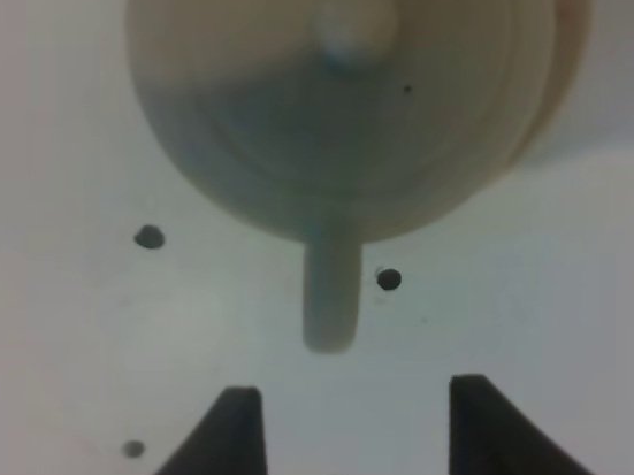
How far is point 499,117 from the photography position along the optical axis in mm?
193

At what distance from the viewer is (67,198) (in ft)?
0.675

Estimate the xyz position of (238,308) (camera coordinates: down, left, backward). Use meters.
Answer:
(0.022, 0.024, -0.214)

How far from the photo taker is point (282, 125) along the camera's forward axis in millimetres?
194

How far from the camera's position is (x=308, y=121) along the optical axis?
0.193 meters

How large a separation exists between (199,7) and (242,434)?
0.408 ft

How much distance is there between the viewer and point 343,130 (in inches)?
7.62

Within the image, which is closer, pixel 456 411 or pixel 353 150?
pixel 456 411

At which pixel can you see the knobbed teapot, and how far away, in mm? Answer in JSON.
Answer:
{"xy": [344, 109], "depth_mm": 192}

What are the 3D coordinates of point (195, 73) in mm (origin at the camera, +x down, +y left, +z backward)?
(-45, 33, -191)

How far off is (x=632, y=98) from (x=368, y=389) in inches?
4.52

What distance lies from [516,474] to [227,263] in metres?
0.137

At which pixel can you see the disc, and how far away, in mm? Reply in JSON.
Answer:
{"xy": [570, 62], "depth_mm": 191}

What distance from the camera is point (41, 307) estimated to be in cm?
21.6

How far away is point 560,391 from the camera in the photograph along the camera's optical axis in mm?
219

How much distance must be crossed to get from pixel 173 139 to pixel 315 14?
5.3 centimetres

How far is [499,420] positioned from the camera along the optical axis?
9.8 cm

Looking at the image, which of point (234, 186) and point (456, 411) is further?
point (234, 186)

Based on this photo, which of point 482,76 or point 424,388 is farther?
point 424,388
